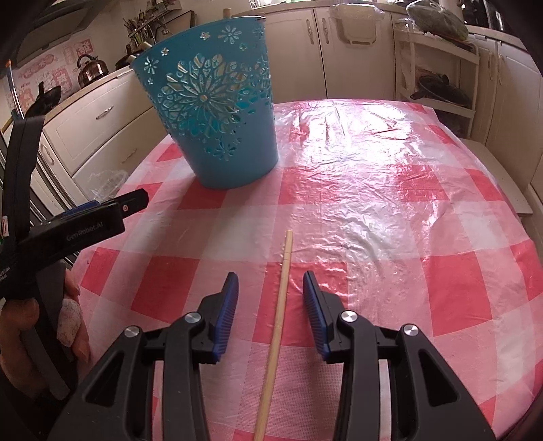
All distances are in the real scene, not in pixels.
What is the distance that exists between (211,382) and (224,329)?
0.05m

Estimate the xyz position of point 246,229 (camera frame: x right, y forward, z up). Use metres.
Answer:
(-0.021, 0.173, -0.002)

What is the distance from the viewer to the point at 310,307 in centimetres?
9.8

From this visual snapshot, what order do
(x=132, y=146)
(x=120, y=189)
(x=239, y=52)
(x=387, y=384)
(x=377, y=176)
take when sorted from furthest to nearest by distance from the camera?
(x=132, y=146)
(x=120, y=189)
(x=377, y=176)
(x=239, y=52)
(x=387, y=384)

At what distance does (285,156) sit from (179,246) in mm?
152

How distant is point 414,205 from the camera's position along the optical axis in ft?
0.49

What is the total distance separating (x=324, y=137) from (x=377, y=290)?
0.20 m

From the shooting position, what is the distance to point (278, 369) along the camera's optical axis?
0.10 m

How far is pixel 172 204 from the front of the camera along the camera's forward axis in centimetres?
21.9

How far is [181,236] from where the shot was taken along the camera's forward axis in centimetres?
18.1

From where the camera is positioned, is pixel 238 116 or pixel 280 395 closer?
pixel 280 395

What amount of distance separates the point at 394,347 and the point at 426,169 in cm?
19.7

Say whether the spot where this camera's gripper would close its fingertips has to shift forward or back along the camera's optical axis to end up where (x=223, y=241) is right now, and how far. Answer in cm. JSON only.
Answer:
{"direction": "forward", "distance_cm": 4.0}

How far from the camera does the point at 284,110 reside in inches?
13.11

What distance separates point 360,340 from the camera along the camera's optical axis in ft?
0.21

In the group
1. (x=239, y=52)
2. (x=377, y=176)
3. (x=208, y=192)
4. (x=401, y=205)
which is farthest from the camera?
(x=208, y=192)

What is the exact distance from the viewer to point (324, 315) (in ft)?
0.26

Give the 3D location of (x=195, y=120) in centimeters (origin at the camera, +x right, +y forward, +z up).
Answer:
(-6.3, 14.8, 8.8)

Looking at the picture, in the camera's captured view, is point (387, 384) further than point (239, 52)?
No

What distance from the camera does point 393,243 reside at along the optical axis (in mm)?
133

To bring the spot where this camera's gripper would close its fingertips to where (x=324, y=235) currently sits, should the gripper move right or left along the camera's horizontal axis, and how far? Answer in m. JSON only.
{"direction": "right", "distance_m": 0.039}

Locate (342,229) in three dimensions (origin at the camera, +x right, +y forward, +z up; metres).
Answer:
(0.054, 0.152, -0.002)

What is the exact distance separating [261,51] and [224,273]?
185mm

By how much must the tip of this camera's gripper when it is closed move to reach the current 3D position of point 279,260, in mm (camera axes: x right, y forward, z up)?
(4, 18, 13)

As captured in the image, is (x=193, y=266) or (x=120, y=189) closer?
(x=193, y=266)

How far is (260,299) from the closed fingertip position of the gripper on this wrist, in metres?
0.01

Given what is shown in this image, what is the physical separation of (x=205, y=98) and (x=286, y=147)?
5.23 inches
